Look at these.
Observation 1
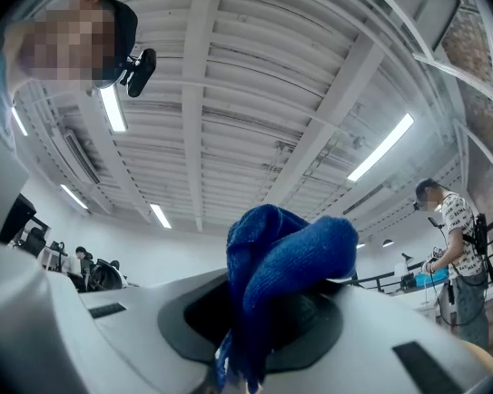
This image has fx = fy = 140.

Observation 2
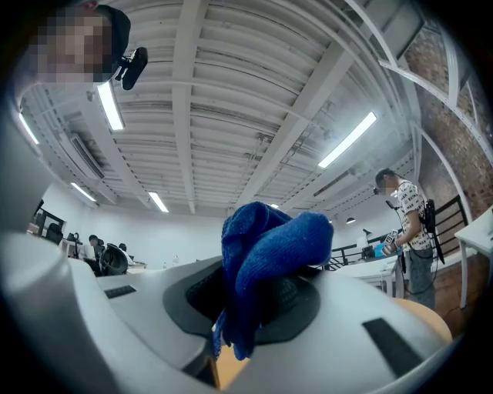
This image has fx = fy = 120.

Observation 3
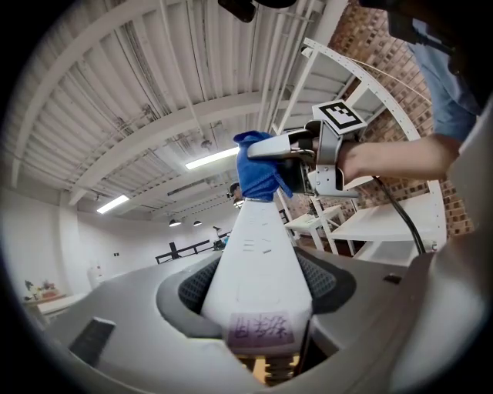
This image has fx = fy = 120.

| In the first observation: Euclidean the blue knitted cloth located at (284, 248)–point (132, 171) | 11.2 ft |
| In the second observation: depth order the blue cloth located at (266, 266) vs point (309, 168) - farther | Point (309, 168) |
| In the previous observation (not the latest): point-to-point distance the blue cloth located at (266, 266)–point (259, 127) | 6.5 ft |
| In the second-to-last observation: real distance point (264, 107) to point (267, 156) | 2.8 ft |
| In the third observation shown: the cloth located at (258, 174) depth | 0.6 ft |
